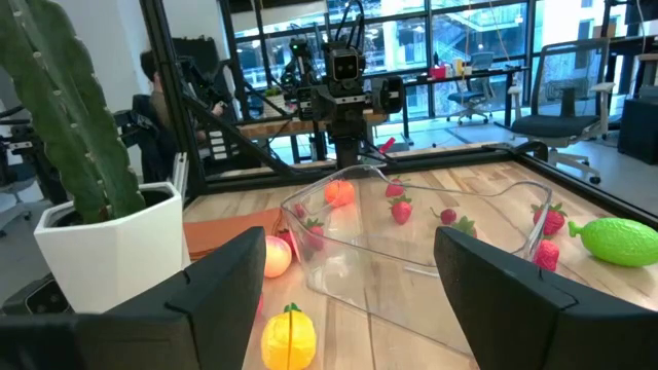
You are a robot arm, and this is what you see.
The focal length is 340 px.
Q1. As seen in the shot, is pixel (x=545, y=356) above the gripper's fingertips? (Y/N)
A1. N.

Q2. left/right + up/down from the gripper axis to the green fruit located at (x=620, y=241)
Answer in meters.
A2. Right by 0.304 meters, down by 0.126 meters.

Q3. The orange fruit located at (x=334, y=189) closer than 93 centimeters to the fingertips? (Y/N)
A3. Y.

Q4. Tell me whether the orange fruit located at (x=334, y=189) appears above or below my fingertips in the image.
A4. Above.

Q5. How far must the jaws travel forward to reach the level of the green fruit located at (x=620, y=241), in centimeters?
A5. 21.8 centimeters.

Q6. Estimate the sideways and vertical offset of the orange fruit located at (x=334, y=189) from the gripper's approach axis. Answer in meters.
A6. Left by 0.001 meters, down by 0.127 meters.

